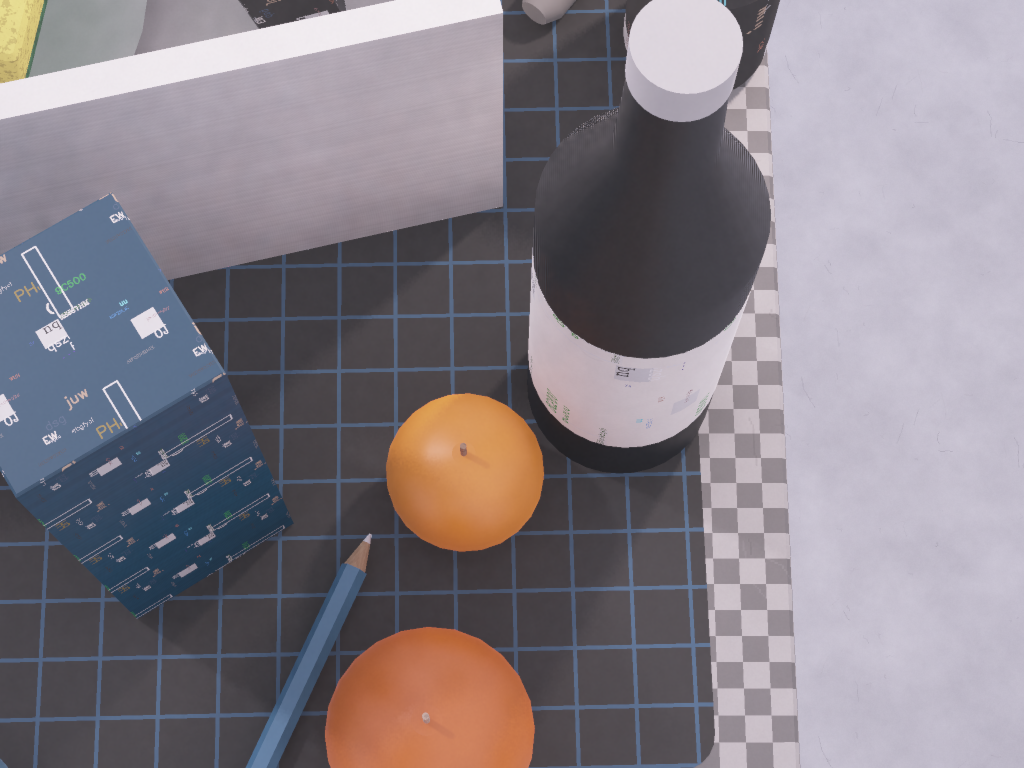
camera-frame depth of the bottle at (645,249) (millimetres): 575
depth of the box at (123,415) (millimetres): 574
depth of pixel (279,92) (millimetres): 665
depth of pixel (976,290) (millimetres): 1603
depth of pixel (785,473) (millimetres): 778
